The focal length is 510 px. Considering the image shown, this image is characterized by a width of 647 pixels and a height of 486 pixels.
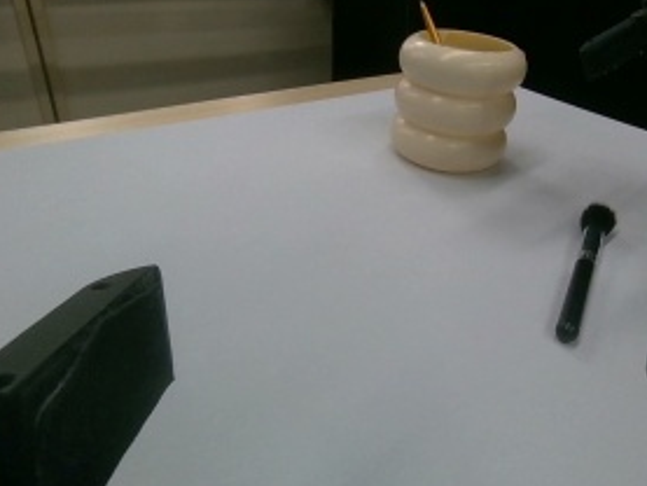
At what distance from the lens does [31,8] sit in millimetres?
1316

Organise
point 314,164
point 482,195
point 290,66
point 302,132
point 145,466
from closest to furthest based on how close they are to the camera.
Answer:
point 145,466 → point 482,195 → point 314,164 → point 302,132 → point 290,66

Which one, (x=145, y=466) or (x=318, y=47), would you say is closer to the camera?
(x=145, y=466)

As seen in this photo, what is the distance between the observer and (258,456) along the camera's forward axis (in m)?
0.197

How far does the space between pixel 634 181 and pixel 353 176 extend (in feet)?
0.837

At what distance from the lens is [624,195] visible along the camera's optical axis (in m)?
0.410

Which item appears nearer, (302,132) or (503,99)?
(503,99)

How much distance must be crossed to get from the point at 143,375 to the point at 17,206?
0.309m

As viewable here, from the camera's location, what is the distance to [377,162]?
1.422ft

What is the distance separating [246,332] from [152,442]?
0.069m

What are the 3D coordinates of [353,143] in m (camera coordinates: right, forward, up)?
(0.029, 0.466, 0.091)

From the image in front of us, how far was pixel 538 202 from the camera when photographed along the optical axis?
0.390m

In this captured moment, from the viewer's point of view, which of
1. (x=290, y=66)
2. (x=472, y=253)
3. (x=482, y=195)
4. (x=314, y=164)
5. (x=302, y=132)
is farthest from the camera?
(x=290, y=66)

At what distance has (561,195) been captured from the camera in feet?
1.324

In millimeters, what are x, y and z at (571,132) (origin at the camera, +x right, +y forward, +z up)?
(267, 528, 120)

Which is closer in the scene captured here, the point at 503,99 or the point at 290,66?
the point at 503,99

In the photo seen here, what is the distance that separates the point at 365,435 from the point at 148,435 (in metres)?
0.087

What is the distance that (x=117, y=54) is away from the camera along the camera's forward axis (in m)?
1.487

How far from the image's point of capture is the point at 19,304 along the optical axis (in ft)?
0.864

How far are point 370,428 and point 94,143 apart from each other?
34.0cm

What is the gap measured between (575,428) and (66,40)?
1551 millimetres

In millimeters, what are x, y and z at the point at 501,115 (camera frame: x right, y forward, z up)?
(143, 400, 102)

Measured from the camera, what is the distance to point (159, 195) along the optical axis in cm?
36.4
